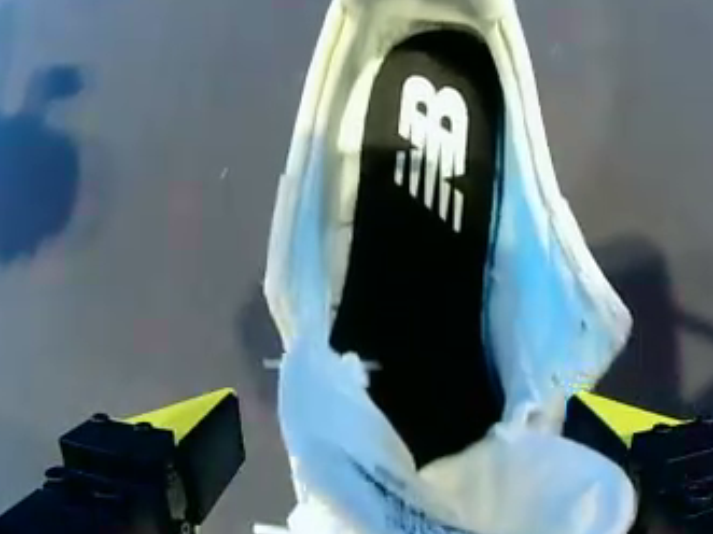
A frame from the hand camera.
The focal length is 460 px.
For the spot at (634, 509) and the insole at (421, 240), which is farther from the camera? It's the insole at (421, 240).
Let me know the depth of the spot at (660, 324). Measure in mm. I'd say 198 millimeters.
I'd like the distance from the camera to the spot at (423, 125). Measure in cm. The spot at (423, 125) sits about 16.7 centimeters away.
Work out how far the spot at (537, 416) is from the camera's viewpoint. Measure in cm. The spot at (537, 416) sits about 12.3 centimeters away.
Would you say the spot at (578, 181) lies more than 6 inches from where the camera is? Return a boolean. True
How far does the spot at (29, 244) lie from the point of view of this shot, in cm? About 25.1 centimeters.
